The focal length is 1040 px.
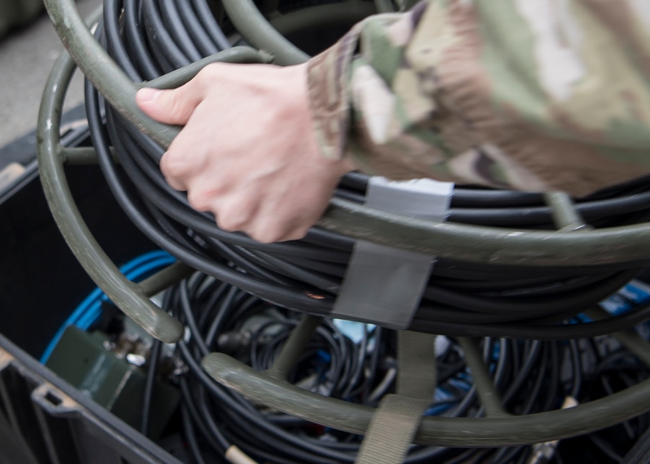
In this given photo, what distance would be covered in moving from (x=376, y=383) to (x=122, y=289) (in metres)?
0.52

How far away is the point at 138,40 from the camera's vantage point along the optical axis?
904 millimetres

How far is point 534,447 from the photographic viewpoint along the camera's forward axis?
3.99 ft

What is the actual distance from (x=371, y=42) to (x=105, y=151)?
0.41 m

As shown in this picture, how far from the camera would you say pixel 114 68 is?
726 millimetres

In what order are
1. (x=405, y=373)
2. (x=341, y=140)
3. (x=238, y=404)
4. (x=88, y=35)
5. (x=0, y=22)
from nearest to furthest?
(x=341, y=140) < (x=88, y=35) < (x=405, y=373) < (x=238, y=404) < (x=0, y=22)

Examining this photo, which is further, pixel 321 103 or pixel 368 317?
pixel 368 317

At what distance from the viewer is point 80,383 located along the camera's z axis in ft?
4.11

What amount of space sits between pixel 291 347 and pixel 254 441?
25cm

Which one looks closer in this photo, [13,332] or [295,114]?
[295,114]

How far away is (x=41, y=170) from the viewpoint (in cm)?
93

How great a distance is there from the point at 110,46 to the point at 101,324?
2.04ft

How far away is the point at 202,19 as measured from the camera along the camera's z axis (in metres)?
0.90

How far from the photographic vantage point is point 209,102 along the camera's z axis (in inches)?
25.5

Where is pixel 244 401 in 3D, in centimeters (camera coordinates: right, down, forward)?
(-10, 20, 123)

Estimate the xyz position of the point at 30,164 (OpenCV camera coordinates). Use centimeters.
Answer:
(-39, -9, 133)

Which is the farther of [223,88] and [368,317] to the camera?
[368,317]

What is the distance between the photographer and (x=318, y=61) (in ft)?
1.98

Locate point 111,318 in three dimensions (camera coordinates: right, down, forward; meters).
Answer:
(-0.30, 0.12, 1.45)

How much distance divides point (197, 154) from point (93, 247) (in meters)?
0.29

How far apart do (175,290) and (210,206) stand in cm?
70

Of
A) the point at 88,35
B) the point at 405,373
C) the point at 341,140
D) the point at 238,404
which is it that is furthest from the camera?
the point at 238,404

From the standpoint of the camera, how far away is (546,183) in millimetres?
582
